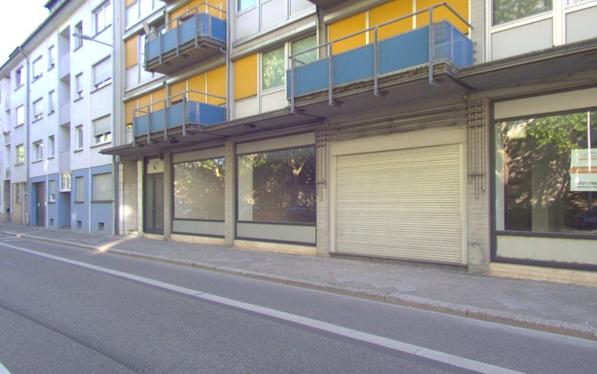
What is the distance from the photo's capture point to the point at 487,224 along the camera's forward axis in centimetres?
770

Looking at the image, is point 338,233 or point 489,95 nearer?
point 489,95

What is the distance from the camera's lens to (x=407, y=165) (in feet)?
29.4

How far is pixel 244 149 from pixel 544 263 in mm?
8782

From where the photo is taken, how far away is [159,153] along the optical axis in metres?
16.3

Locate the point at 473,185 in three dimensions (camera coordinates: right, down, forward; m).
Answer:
(3.46, -0.03, 7.89)

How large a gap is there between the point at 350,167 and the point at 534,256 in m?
4.49

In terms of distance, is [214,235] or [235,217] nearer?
[235,217]

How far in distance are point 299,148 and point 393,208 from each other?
3.26m

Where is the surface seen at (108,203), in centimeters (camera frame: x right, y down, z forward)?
(-915, 78, 1968)

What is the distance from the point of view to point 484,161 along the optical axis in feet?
25.4

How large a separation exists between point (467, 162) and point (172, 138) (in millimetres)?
9307

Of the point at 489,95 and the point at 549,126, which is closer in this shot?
the point at 489,95

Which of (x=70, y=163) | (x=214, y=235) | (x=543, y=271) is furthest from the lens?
(x=70, y=163)

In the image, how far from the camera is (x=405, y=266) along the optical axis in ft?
28.9

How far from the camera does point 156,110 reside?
1684 centimetres

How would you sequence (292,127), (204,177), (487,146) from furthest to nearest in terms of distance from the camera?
1. (204,177)
2. (292,127)
3. (487,146)

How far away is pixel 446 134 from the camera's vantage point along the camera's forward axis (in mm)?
8370

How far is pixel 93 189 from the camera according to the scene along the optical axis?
21305mm

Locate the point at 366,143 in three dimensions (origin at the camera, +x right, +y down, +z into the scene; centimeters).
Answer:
(165, -102, 974)

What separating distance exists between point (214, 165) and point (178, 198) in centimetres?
191

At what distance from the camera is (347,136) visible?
1000 centimetres

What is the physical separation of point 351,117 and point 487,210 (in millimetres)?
3864
